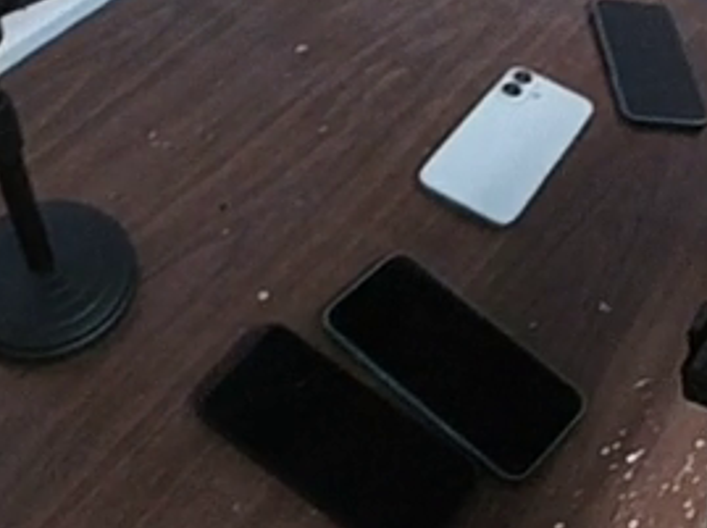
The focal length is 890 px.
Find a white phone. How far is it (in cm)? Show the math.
Location: (498, 158)
Opposite edges: (469, 116), (547, 174)
Size in the image = √((547 − 469)² + (174 − 116)²) = 97 px
Physical size ≈ 7.0 cm
Depth = focal length × physical size / size in the image = 890 × 7.0 / 97 = 64.2 cm
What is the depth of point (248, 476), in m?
0.443
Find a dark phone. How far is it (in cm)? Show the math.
Location: (364, 461)
Opposite edges: (229, 359), (447, 524)
Size in the image = √((447 − 229)² + (524 − 359)²) = 273 px
Physical size ≈ 14.9 cm
Depth = focal length × physical size / size in the image = 890 × 14.9 / 273 = 48.6 cm
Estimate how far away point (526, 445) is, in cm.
47.3
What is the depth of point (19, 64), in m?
0.589
